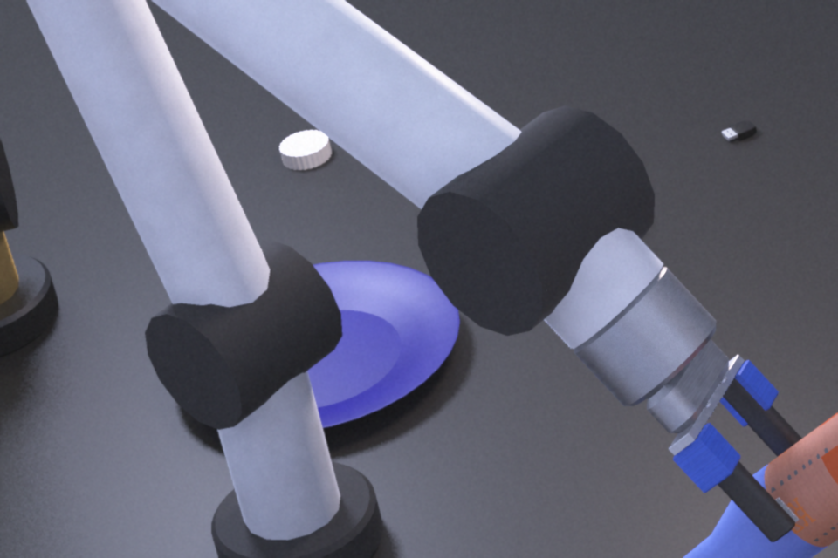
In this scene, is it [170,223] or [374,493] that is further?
[374,493]

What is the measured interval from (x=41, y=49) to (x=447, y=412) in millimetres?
883

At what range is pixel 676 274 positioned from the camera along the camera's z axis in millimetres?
2245

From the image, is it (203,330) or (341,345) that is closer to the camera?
(203,330)

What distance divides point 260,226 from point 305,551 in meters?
0.538

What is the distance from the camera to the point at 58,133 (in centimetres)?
266.6

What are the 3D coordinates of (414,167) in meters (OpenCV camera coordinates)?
(-0.003, -0.066, 1.584)

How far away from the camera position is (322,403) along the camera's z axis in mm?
2178

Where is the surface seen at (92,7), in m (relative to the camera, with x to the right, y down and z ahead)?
(-0.220, -0.183, 1.805)

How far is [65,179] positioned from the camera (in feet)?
8.481

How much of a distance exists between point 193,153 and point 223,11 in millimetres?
219

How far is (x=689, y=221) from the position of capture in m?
2.310

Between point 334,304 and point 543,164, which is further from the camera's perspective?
point 334,304

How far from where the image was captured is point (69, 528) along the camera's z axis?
210.7 centimetres

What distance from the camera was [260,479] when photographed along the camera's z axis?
1.956m

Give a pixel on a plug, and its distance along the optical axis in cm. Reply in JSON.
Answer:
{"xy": [740, 131], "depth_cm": 240.2}

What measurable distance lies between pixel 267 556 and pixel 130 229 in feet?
1.929

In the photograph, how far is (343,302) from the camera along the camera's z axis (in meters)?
2.295
